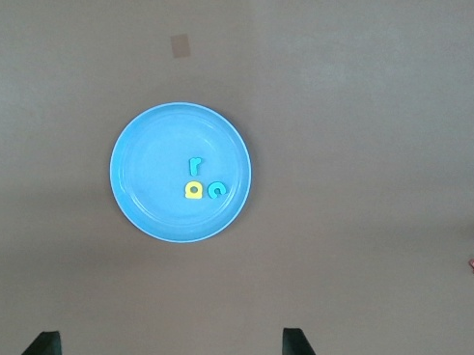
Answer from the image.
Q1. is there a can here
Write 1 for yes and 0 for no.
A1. 0

